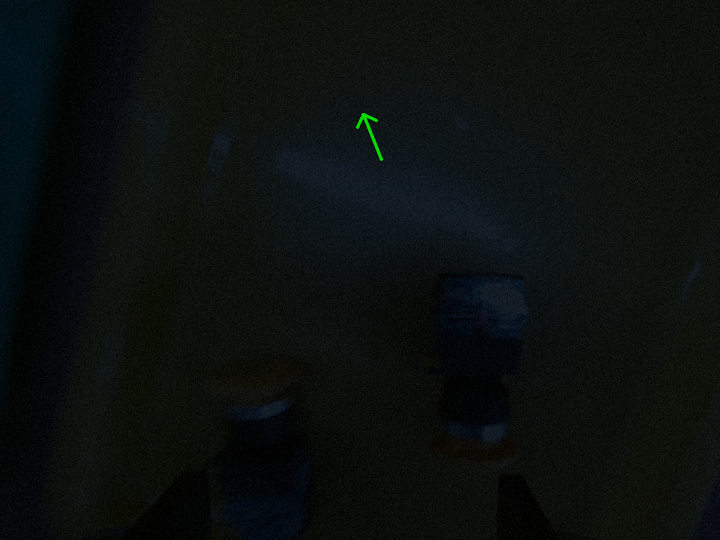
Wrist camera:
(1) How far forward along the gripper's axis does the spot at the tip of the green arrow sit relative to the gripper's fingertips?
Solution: 61 millimetres.
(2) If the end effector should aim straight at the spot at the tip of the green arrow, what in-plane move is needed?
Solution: Right by 0 millimetres / up by 135 millimetres.
